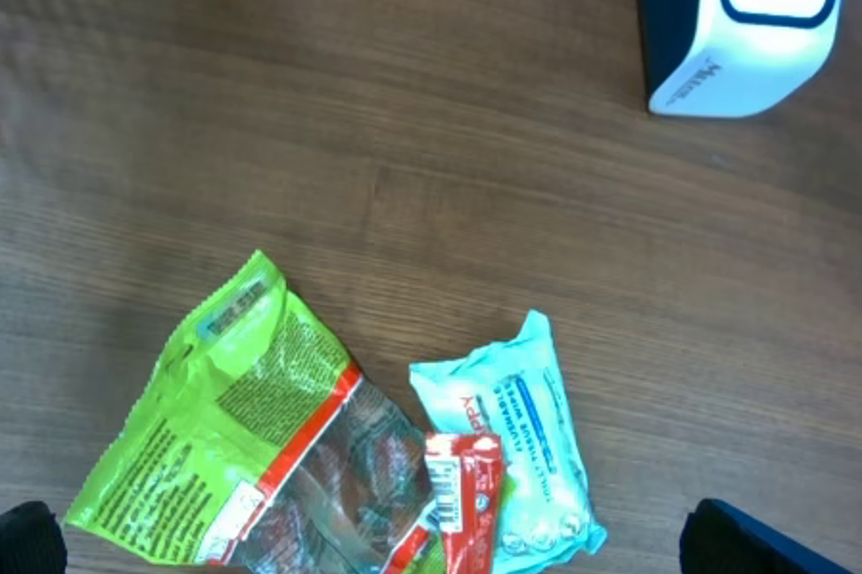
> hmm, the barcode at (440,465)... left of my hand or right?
Right.
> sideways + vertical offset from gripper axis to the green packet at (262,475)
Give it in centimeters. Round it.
5 cm left / 10 cm down.
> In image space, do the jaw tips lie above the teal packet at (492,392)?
No.
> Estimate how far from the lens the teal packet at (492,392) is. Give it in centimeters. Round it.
30 cm.
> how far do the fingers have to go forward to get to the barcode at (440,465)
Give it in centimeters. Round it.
15 cm.
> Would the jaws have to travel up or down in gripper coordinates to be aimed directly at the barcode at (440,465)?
Down.
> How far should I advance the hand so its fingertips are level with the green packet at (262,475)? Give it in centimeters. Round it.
14 cm.
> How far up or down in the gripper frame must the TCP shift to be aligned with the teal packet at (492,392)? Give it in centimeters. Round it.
9 cm down.
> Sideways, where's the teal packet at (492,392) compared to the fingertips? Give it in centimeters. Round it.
6 cm right.
